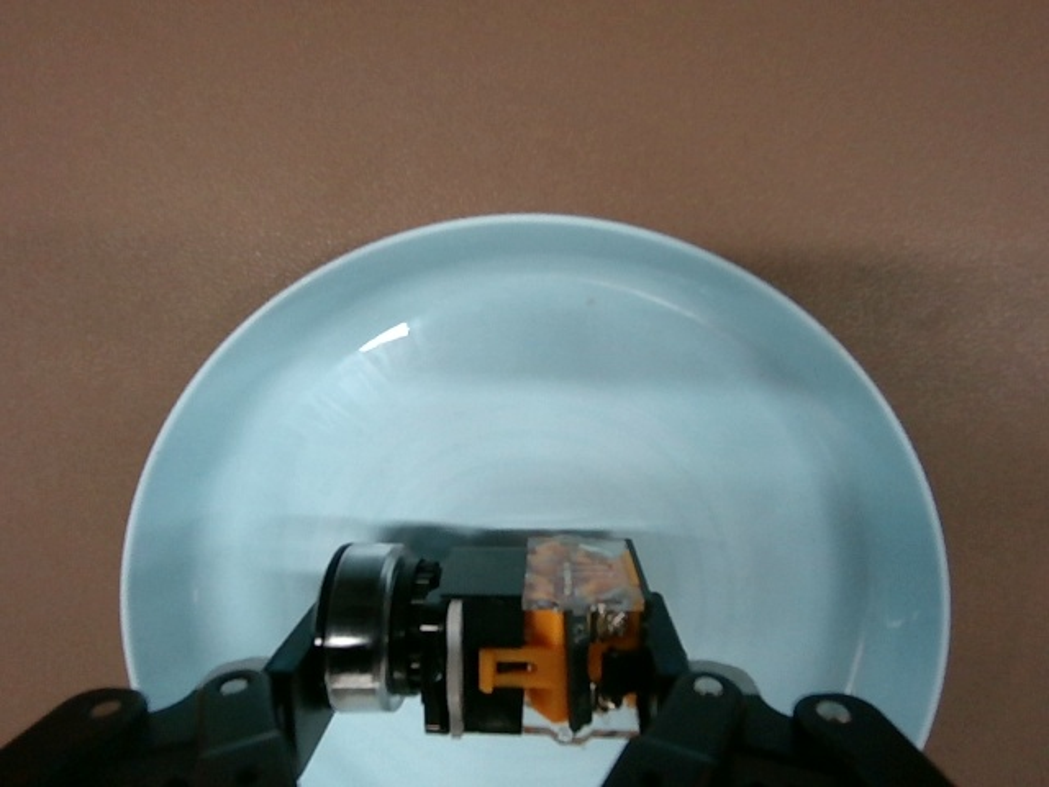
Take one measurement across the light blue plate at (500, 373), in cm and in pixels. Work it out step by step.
Actual size ~ 16.8 cm
Opposite edges: (153, 451), (926, 488)
Size in the image = sqrt((926 - 153)**2 + (488 - 451)**2) = 774 px
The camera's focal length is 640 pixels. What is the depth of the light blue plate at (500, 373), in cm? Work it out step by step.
Depth = focal length * actual size / size in the image = 640 * 16.8 / 774 = 13.9 cm
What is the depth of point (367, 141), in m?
0.145
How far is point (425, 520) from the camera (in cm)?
15.2
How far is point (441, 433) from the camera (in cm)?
14.8
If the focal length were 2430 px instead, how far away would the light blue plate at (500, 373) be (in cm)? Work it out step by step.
Depth = focal length * actual size / size in the image = 2430 * 16.8 / 774 = 52.7 cm
